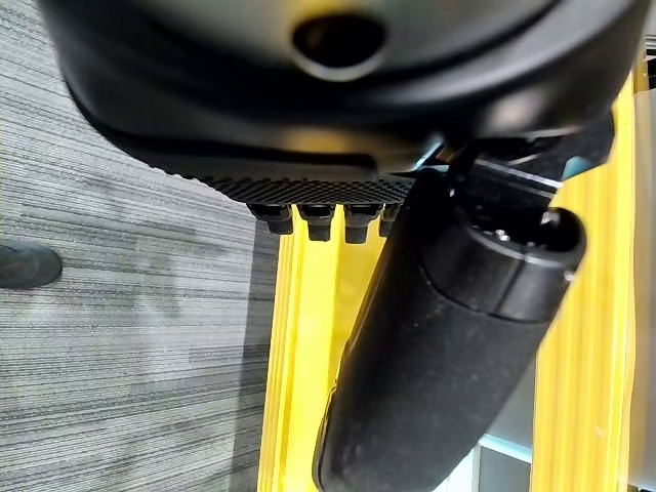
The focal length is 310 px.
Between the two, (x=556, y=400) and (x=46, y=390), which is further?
(x=46, y=390)

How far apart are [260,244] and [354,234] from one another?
0.509 meters

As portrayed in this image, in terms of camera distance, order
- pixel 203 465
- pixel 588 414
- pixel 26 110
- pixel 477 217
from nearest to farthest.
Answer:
pixel 477 217, pixel 588 414, pixel 26 110, pixel 203 465

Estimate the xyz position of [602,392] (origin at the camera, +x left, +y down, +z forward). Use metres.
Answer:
(-0.135, 0.070, 0.162)

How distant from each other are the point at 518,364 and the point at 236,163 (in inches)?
3.01

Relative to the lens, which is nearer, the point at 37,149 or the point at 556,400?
the point at 556,400

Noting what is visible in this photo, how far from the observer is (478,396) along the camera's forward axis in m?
0.075

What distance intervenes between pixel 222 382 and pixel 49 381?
26.1 cm

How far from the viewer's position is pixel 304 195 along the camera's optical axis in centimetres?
9.6

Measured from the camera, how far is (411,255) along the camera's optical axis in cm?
7.0

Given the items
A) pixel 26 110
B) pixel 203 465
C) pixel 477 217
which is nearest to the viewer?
pixel 477 217

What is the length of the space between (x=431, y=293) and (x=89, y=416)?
0.632 metres

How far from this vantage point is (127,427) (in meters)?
0.513

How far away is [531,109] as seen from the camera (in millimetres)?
50

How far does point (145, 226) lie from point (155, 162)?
54.4 centimetres

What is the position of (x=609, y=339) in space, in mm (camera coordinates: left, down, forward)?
(-138, 43, 162)

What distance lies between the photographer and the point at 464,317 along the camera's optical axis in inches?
2.63

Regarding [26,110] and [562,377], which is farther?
[26,110]

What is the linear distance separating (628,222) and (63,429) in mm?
704

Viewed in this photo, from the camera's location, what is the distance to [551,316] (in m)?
0.068

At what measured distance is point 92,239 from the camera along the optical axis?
0.478 metres

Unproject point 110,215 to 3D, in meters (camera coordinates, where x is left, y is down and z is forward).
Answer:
(0.370, -0.066, 0.490)

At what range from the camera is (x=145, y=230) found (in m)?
0.520
